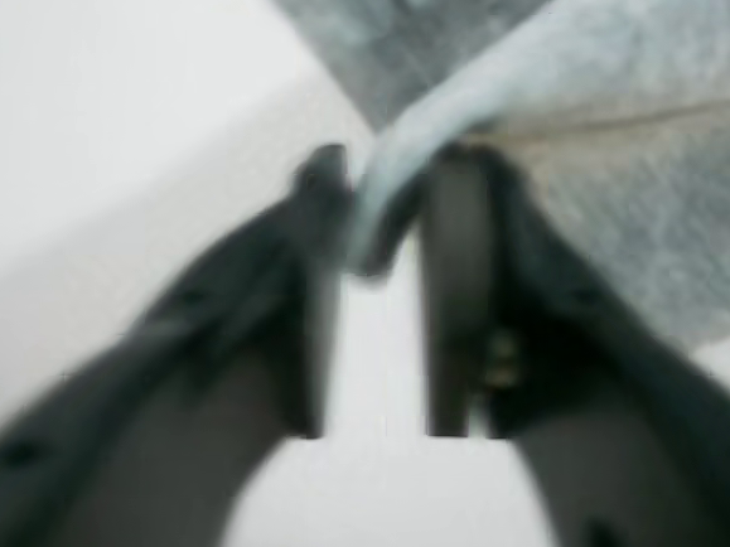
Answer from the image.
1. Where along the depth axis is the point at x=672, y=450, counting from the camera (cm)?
6.2
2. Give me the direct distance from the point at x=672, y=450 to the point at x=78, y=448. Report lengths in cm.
5.4
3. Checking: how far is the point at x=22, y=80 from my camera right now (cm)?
21.4
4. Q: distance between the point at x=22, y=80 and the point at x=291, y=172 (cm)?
9.1
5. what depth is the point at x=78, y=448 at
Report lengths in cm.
6.4
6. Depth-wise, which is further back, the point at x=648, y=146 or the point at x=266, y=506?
point at x=266, y=506
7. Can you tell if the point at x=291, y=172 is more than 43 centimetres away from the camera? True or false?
False
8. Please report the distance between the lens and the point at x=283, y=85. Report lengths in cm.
18.9
